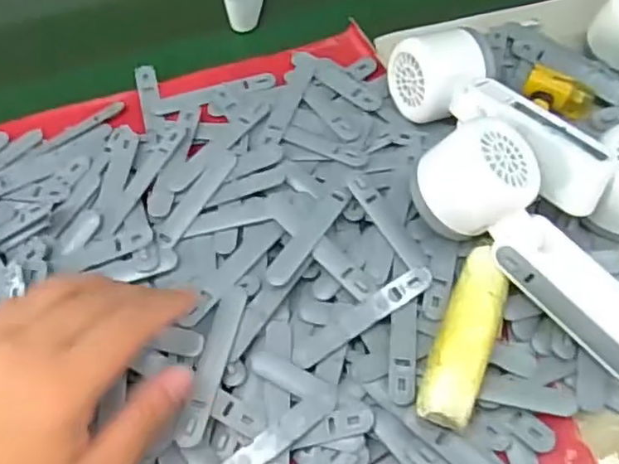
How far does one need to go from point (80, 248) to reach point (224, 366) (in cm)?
12.9

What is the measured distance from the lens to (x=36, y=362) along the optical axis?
28.0cm

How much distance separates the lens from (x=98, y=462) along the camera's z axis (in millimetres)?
287

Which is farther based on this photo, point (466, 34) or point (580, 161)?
point (466, 34)

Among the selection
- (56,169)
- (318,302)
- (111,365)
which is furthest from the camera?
(56,169)

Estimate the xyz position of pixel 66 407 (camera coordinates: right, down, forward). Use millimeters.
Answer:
(-106, 77, 275)

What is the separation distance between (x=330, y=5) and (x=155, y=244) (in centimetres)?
34.7

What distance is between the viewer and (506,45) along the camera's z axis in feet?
1.557

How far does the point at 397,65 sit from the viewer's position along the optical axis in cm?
43.3

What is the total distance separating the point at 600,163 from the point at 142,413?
0.277 metres

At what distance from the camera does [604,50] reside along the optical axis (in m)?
0.448

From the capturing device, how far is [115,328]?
0.981ft

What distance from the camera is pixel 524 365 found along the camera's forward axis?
14.09 inches

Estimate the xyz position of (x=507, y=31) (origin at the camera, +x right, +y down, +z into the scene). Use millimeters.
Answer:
(152, -154, 477)

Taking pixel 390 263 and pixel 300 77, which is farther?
pixel 300 77

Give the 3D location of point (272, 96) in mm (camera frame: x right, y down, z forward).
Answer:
(-27, -100, 460)

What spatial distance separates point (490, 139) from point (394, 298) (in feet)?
0.350

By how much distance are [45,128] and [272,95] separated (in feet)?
0.562

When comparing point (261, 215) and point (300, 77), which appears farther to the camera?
point (300, 77)

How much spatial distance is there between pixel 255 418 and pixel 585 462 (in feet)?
0.592

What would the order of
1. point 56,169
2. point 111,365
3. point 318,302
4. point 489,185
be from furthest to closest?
point 56,169 > point 318,302 > point 489,185 > point 111,365

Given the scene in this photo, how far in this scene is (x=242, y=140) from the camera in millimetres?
436

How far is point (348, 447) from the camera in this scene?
0.345 m
